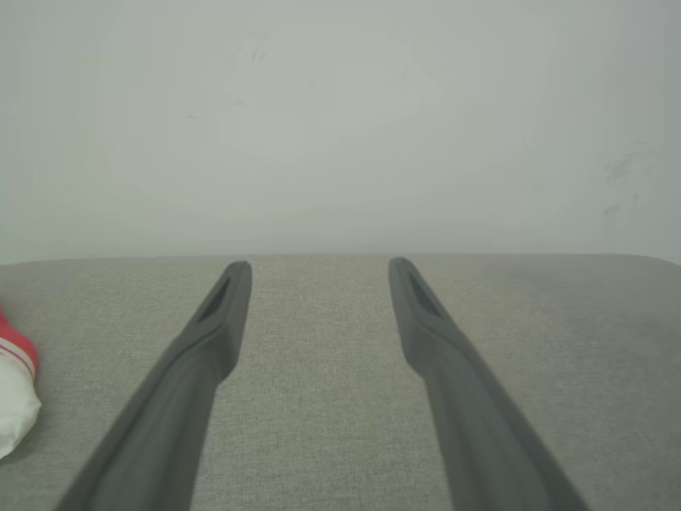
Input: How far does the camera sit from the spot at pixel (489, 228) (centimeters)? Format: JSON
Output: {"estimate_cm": 71.9}
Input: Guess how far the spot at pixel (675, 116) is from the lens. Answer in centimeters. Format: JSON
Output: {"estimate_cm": 67.4}
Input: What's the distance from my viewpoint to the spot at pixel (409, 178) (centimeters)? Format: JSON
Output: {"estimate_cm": 64.2}
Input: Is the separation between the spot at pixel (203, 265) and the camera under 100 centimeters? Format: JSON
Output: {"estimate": true}
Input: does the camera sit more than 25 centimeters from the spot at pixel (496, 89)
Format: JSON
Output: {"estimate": true}
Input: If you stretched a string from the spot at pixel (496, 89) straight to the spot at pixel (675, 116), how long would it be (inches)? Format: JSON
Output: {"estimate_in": 16.5}
